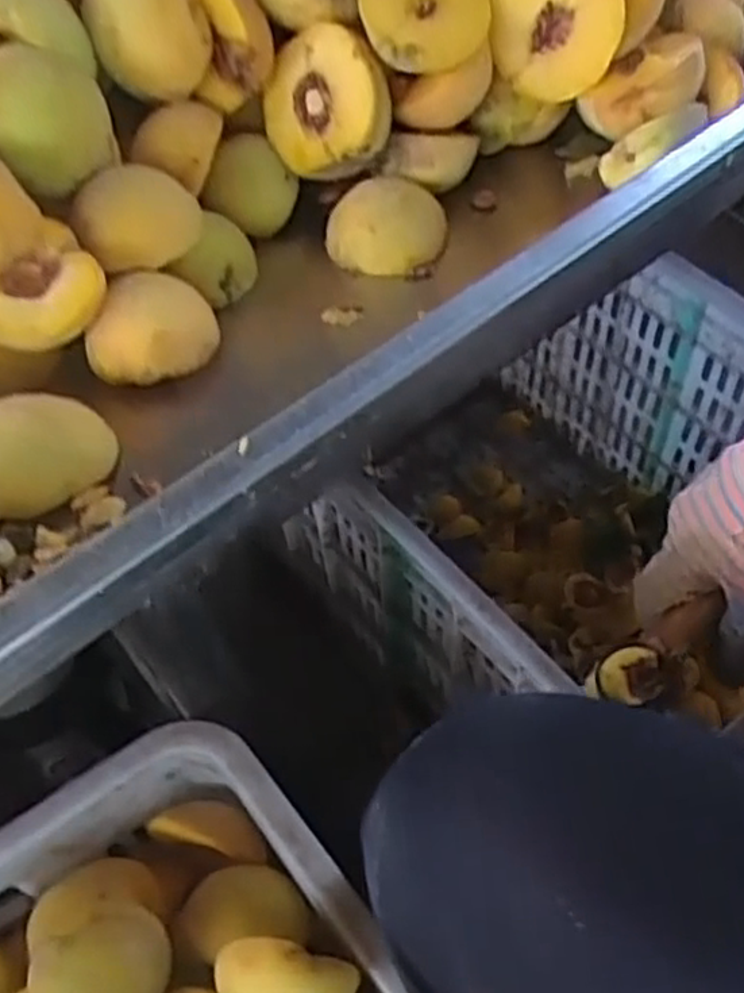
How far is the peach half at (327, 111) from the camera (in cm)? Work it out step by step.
Edges: (327, 23), (327, 179)
Actual size ≈ 8.8 cm
Size in pixels = 179 − 23 = 156 px
Focal length ≈ 900 px
Distance from the camera = focal length × actual size ÷ size in pixels = 900 × 8.8 ÷ 156 = 50.8 cm
